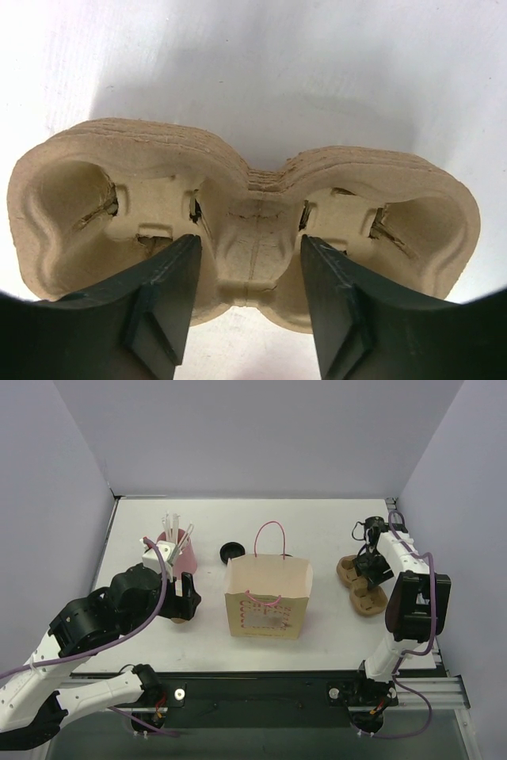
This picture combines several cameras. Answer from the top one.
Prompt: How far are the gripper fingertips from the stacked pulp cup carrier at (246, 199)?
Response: 2.1 cm.

